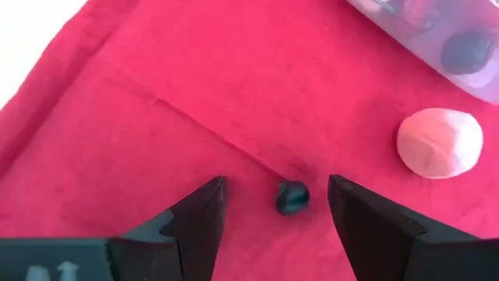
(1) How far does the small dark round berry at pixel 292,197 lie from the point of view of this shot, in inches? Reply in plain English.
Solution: The distance between the lens and the small dark round berry at pixel 292,197 is 4 inches.
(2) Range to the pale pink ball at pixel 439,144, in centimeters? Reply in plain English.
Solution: The pale pink ball at pixel 439,144 appears at a camera distance of 10 centimeters.
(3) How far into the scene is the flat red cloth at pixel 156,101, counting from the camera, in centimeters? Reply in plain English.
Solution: Relative to the camera, the flat red cloth at pixel 156,101 sits at a depth of 10 centimeters.
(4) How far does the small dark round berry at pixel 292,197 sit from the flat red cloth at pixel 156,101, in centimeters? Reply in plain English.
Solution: A straight line from the flat red cloth at pixel 156,101 to the small dark round berry at pixel 292,197 would be 7 centimeters long.
